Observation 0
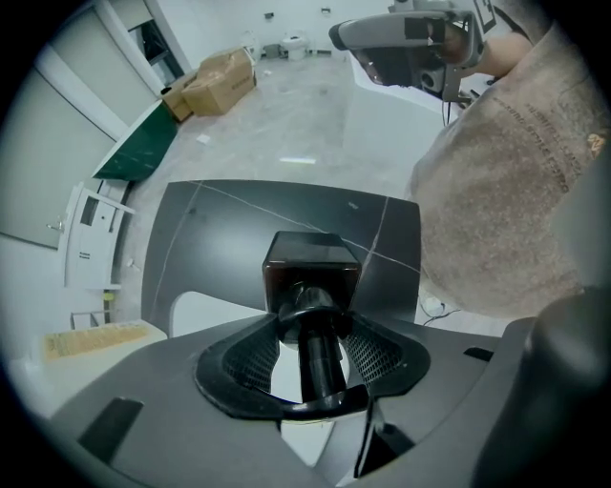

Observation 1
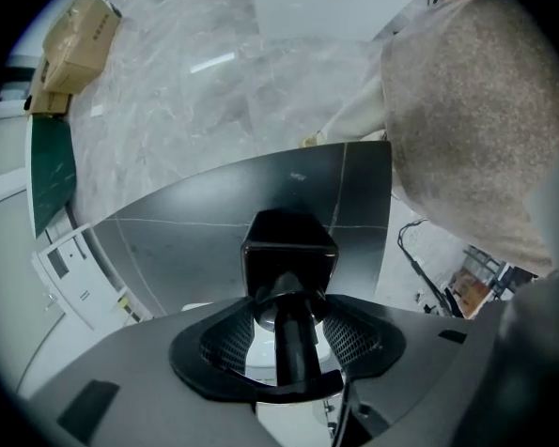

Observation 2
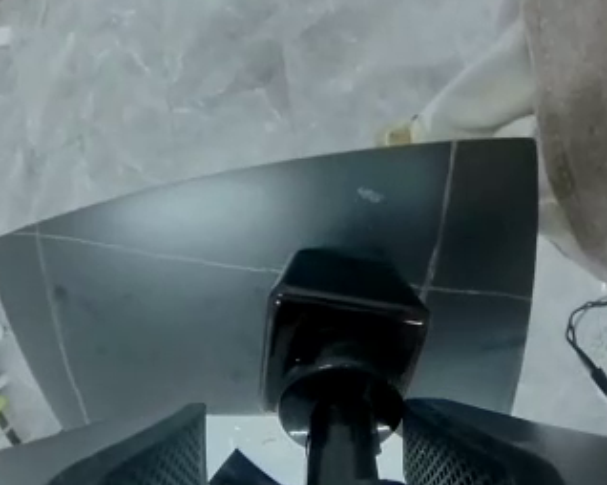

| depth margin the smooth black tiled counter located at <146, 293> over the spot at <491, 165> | 3.8 centimeters |
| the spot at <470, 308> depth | 17.2 centimeters |
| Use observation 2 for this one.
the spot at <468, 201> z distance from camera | 15.8 centimeters |
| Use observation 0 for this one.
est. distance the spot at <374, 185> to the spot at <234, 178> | 114.4 centimeters |
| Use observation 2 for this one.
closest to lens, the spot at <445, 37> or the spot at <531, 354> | the spot at <445, 37> |
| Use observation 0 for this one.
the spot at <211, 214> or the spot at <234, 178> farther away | the spot at <234, 178> |
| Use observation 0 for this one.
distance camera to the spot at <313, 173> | 106.6 centimeters |
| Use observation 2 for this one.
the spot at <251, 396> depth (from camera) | 20.0 centimeters |
